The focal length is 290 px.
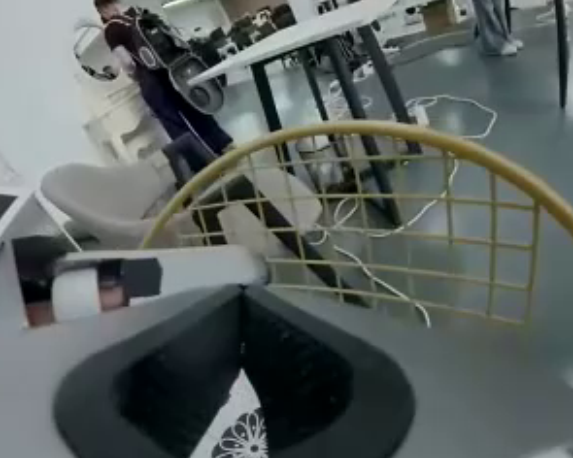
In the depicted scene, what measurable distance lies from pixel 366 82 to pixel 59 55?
8.147 ft

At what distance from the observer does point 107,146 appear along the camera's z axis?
6.498 feet

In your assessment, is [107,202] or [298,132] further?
[107,202]

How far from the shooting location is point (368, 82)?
209.4 cm

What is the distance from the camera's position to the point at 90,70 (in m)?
1.79

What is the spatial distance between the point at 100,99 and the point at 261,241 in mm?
2174

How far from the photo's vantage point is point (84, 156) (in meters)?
1.93

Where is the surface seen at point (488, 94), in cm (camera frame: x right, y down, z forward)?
(114.4, -66.3, 136.9)

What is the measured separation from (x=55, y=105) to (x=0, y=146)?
1.707 ft

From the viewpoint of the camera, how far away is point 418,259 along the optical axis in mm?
975

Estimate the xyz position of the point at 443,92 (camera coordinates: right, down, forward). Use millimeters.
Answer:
(985, -769, 1570)

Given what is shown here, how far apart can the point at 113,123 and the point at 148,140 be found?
13.56 inches

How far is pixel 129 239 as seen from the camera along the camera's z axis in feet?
1.57

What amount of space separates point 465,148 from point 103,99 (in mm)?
2495

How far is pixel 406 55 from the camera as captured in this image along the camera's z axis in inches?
89.53

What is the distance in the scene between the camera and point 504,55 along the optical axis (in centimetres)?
157.9

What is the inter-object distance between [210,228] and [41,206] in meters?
1.63

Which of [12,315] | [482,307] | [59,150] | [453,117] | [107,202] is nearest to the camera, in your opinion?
[12,315]

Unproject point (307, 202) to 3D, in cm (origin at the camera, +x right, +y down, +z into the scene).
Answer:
(4.7, -5.6, 64.5)

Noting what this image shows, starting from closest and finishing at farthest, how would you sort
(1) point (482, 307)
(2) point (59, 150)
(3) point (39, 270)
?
(3) point (39, 270), (1) point (482, 307), (2) point (59, 150)

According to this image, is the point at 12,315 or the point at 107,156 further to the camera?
the point at 107,156

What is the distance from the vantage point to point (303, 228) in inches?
23.16
